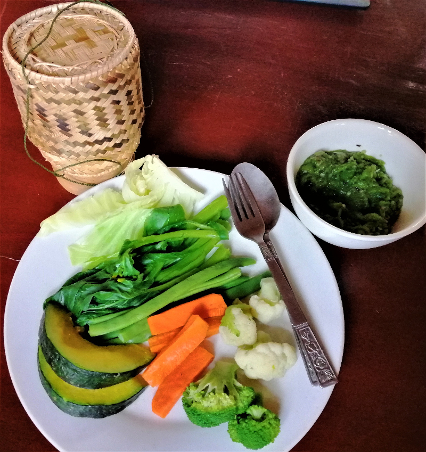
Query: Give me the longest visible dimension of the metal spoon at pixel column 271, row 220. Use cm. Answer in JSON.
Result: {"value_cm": 19.8}
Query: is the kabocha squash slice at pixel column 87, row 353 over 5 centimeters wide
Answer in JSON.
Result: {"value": false}
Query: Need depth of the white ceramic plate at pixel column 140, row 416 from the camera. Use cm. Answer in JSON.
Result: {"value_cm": 42.8}
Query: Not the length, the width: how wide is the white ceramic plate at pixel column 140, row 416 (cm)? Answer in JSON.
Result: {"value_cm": 25.9}
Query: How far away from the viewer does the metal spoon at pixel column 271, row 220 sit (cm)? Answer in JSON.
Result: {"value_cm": 47.0}
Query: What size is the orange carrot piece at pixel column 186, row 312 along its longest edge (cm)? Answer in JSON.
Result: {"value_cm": 6.5}
